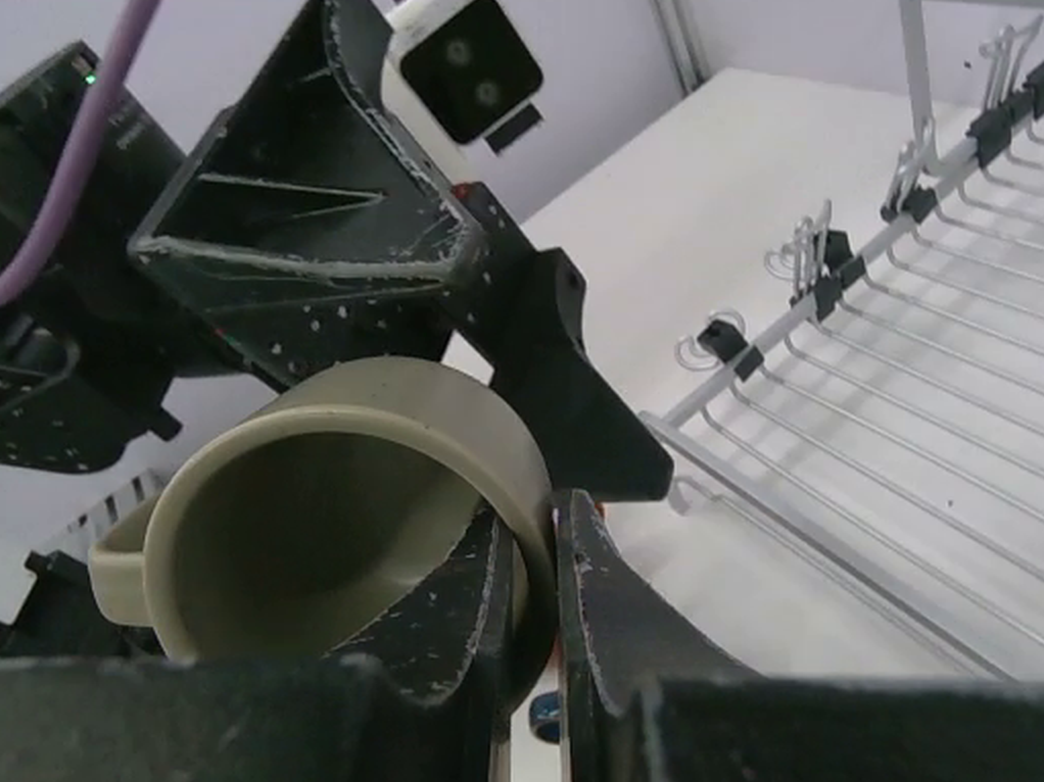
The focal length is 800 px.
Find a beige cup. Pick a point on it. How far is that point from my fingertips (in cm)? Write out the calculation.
Where the fingertips would meet: pixel (541, 509), depth ≈ 14.9 cm
Beige cup: pixel (313, 511), depth ≈ 16.6 cm
Forward = object depth - fingertip depth = 16.6 - 14.9 = 1.7 cm
Right of the fingertips ≈ -4.8 cm
Down from the fingertips ≈ 0.3 cm
Distance = √(forward² + right² + down²) = √(1.7² + (-4.8)² + 0.3²) = 5.1 cm
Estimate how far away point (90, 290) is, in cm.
26.7
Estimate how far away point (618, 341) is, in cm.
63.9
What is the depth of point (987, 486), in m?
0.43
